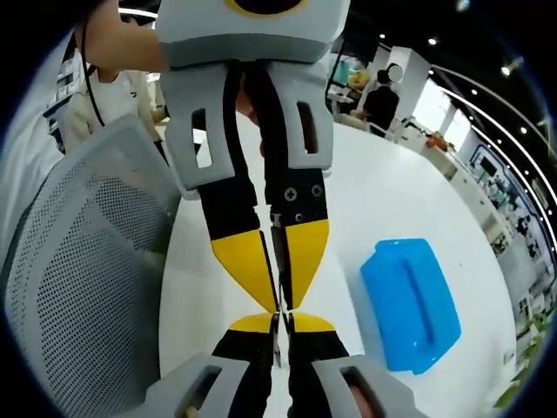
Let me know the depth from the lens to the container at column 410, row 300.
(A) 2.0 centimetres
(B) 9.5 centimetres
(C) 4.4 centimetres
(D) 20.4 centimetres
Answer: (D)
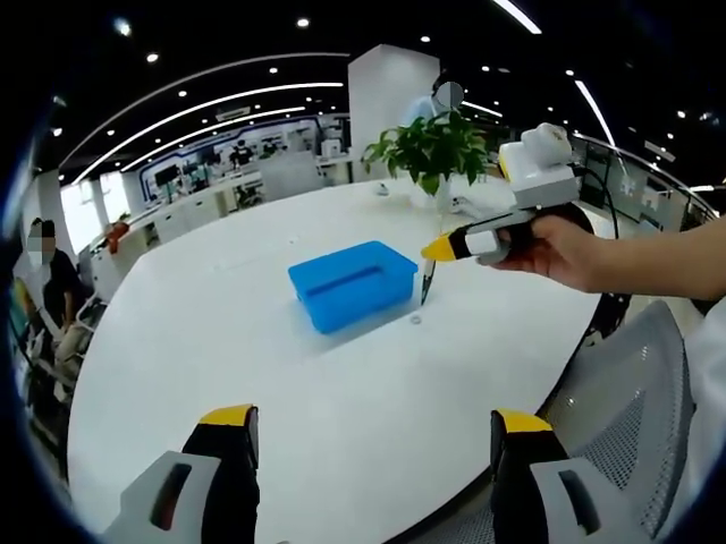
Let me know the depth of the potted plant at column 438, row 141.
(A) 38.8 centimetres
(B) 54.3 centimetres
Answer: (B)
